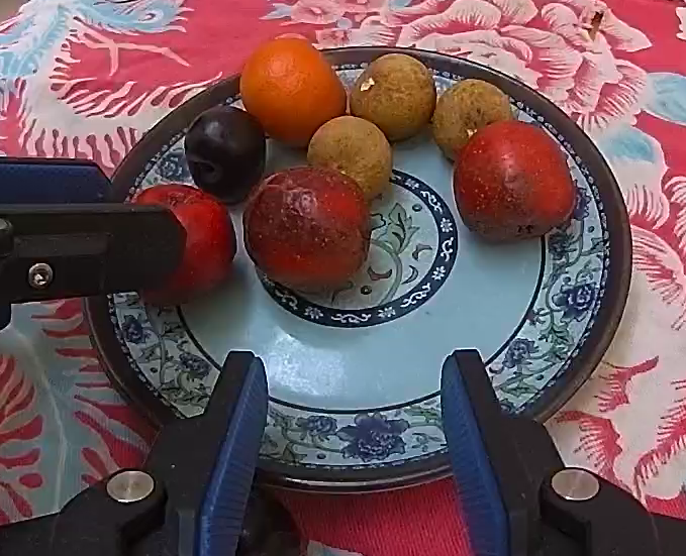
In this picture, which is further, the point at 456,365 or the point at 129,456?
the point at 129,456

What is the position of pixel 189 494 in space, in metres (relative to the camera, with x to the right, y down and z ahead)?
(-0.021, 0.031, 0.082)

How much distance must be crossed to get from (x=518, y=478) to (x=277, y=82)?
0.430 ft

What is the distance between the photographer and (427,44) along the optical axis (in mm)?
227

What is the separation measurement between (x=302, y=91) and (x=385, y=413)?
0.304 feet

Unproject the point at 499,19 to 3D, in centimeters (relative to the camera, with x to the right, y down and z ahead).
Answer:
(6.4, -10.5, 23.4)

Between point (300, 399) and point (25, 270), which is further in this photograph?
point (300, 399)

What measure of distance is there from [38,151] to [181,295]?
4.24 inches

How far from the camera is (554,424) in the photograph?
0.14 metres

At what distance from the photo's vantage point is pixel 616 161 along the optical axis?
0.18 metres

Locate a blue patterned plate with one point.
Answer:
(357, 368)

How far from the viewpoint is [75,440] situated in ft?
0.48

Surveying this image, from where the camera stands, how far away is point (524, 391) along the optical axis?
0.446 ft

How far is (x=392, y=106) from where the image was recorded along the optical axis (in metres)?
0.18

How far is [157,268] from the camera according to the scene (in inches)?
5.18

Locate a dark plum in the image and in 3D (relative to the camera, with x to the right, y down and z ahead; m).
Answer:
(227, 151), at (-0.032, -0.035, 0.169)

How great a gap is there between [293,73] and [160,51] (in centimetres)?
10.0

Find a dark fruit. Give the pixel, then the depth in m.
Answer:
[268, 545], 0.112 m

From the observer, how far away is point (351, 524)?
131 millimetres

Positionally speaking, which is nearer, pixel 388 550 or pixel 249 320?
pixel 388 550
